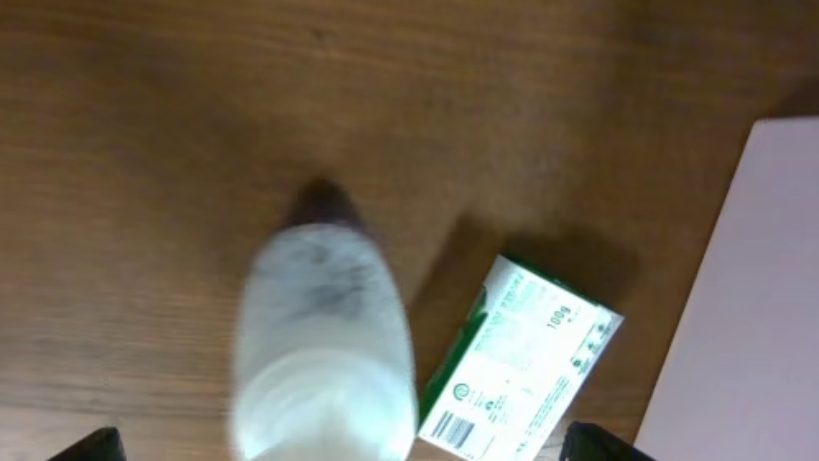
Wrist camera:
Operator: The length of the green-and-white carton seen at (x=535, y=336) is what? Use cm.
Robot: 8.5
Operator: What's the minimum gripper opening that fits around the green-and-white carton seen at (x=535, y=336)? Use cm.
Robot: 5.5
